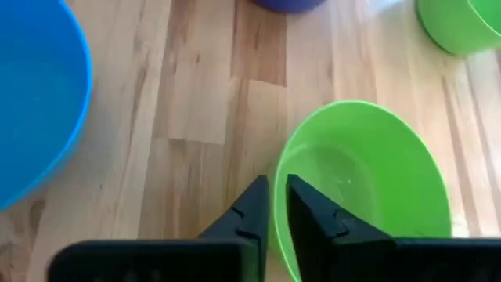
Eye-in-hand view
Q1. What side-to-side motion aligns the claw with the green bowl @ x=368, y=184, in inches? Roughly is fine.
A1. right: 3 inches

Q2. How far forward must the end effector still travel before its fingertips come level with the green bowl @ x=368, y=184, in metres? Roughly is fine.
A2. 0.06 metres

